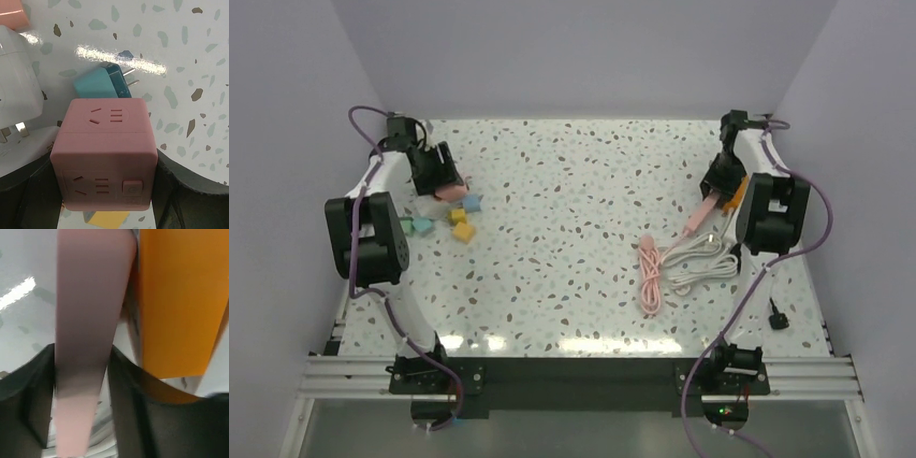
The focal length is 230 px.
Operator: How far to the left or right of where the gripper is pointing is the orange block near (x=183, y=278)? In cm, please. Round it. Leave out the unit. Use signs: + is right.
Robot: +4
